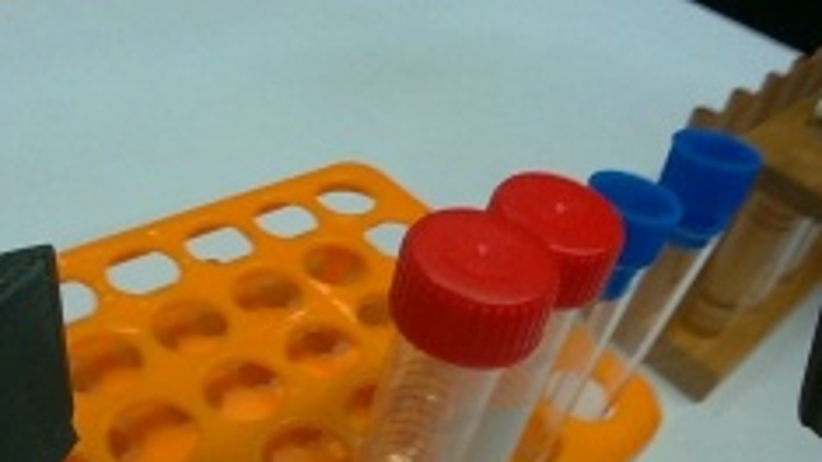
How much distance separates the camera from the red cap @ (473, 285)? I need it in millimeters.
91 mm.

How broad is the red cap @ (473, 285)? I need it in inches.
0.8 in.

